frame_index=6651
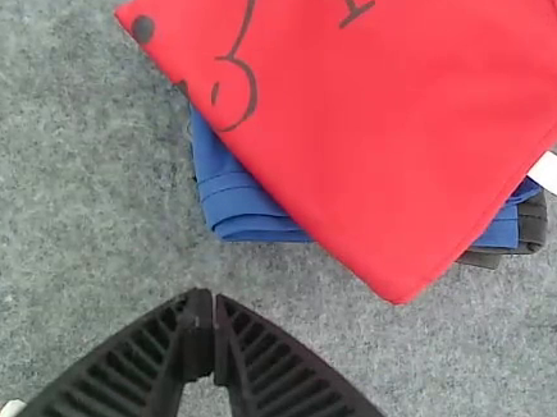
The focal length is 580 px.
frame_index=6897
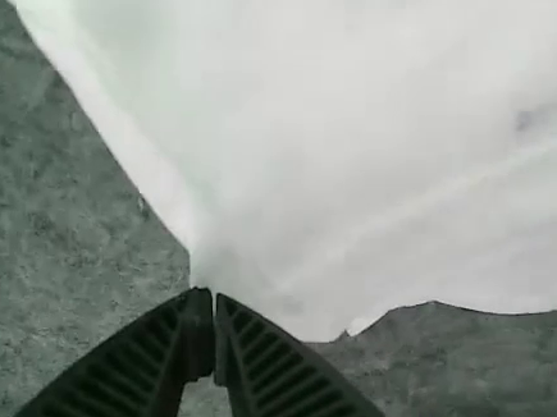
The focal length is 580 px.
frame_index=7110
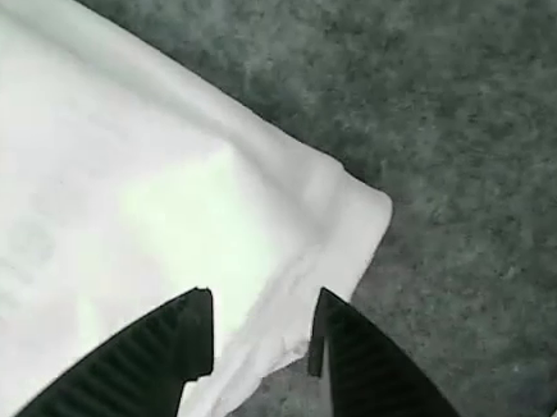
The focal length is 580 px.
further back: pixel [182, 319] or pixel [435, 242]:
Pixel [435, 242].
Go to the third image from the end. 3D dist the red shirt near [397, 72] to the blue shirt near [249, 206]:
3 inches.
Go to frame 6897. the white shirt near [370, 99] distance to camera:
6 inches.
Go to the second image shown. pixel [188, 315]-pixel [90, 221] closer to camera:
Pixel [188, 315].
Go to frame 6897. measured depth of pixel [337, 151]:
6 inches.
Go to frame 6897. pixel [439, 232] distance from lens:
6 inches.
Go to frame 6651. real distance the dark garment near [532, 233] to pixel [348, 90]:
4 inches.
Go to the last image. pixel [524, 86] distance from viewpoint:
7 inches.
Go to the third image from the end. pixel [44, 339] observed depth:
9 inches.
